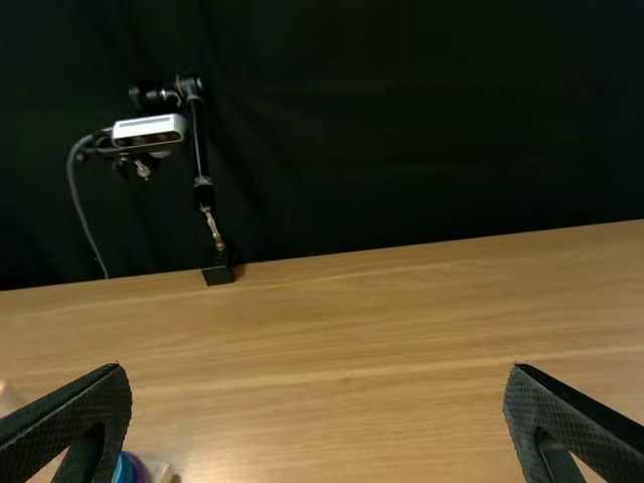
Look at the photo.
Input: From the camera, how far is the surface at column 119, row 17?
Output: 57.4 centimeters
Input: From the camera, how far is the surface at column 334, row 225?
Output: 73.9 centimeters
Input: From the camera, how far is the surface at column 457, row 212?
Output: 69.3 centimeters
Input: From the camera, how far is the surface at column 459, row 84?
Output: 57.9 centimeters
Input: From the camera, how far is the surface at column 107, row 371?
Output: 8.8 centimeters
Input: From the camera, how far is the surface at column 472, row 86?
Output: 57.7 centimeters
